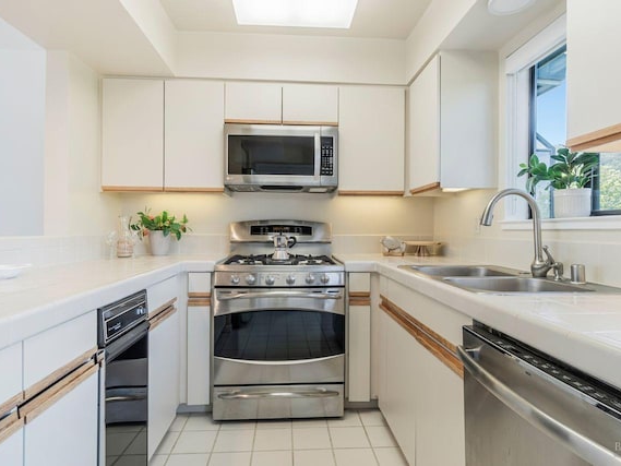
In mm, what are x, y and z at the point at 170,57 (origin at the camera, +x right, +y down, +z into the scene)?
(-849, -1068, 2274)

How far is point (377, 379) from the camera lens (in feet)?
7.16

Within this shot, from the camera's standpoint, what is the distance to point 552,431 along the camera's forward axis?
27.7 inches

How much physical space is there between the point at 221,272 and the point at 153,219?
77 cm

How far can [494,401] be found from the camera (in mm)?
931

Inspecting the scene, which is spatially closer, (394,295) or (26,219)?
(394,295)

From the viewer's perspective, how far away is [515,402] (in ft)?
2.70

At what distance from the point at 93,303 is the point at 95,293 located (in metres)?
0.03

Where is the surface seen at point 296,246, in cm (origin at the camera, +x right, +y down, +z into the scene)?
(-10, 10, 274)

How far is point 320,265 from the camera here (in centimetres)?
214

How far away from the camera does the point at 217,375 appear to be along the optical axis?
81.9 inches

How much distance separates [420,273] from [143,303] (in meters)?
1.17

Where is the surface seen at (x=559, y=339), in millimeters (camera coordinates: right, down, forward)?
(471, 203, 710)

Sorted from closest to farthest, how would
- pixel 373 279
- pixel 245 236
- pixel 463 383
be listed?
pixel 463 383 → pixel 373 279 → pixel 245 236

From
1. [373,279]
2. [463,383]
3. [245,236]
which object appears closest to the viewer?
[463,383]

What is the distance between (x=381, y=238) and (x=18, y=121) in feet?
8.14

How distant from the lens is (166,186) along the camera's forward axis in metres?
2.40

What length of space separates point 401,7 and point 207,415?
2609 millimetres

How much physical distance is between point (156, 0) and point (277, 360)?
2082mm

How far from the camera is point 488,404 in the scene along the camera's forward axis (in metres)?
0.96

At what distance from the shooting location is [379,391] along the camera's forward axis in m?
2.16

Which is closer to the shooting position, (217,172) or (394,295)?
(394,295)

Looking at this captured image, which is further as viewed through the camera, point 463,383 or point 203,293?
point 203,293
